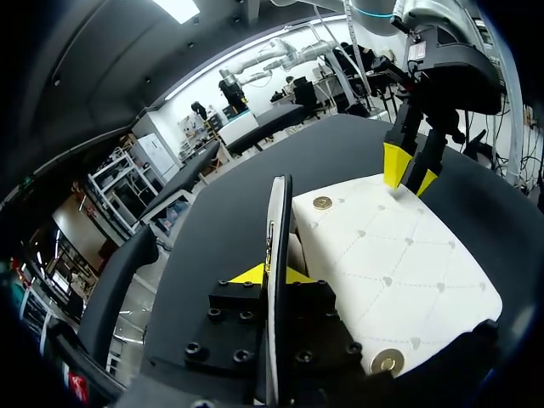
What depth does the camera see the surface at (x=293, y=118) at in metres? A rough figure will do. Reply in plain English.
The distance from the camera to the surface at (x=293, y=118) comes out to 1.3 m.
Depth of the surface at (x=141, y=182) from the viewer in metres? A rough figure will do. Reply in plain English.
The photo places the surface at (x=141, y=182) at a depth of 3.1 m.
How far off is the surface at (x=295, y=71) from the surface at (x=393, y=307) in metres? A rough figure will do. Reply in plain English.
The surface at (x=393, y=307) and the surface at (x=295, y=71) are 5.3 m apart.
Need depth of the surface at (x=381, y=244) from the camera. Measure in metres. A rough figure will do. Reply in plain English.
The camera sees the surface at (x=381, y=244) at a depth of 0.1 m.
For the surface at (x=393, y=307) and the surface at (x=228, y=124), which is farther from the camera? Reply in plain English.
Depth comparison of the surface at (x=393, y=307) and the surface at (x=228, y=124): the farther is the surface at (x=228, y=124).
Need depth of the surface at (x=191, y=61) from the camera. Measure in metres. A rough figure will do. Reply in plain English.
Looking through the camera, the surface at (x=191, y=61) is about 3.4 m away.
